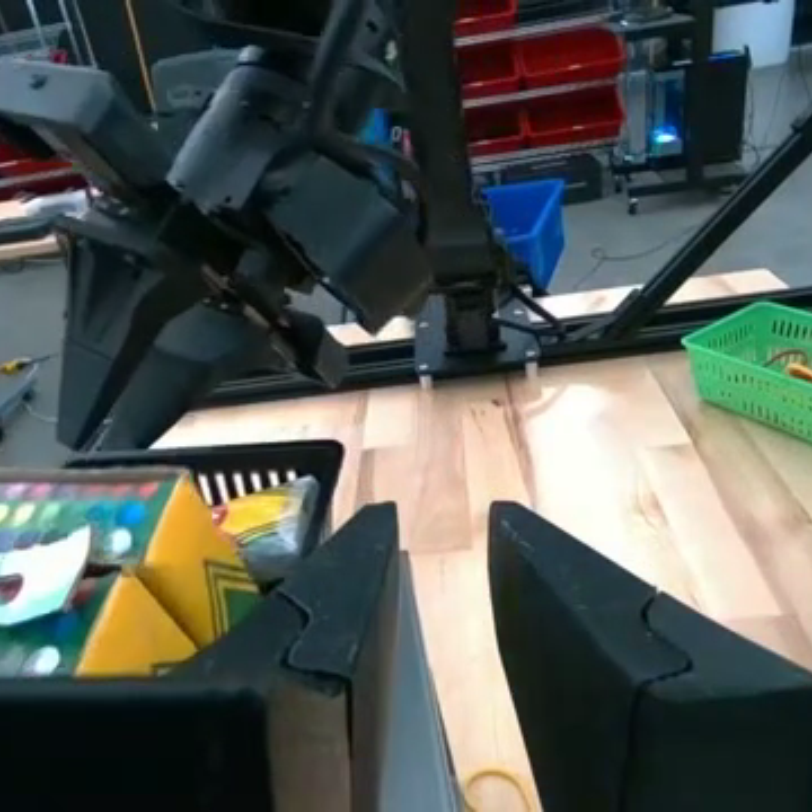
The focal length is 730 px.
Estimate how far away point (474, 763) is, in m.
0.381
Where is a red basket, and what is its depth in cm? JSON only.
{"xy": [571, 57], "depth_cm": 362.8}
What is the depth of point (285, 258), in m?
0.287
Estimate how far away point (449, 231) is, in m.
0.658
